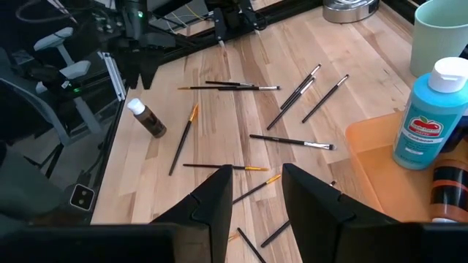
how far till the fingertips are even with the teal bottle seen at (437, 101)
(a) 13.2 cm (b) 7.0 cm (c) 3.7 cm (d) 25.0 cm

(a)

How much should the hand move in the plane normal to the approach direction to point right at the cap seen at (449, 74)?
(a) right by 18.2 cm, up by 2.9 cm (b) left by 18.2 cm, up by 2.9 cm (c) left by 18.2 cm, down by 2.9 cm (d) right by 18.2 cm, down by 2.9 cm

(a)

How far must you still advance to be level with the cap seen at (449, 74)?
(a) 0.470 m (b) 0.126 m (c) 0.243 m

(b)

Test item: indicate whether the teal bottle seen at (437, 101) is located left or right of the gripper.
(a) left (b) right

(b)

